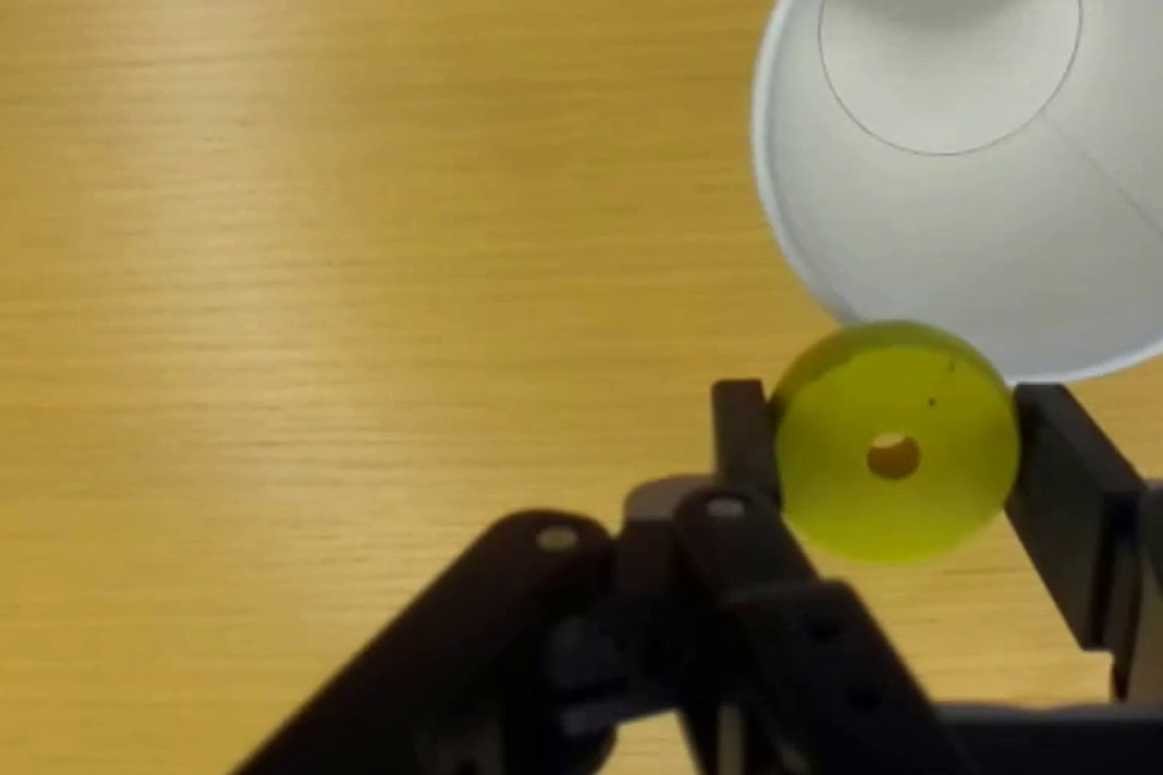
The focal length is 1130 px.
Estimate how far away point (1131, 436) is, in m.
0.306
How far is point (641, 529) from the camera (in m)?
0.131
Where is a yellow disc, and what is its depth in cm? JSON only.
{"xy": [892, 399], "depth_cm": 15.5}
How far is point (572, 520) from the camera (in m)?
0.122
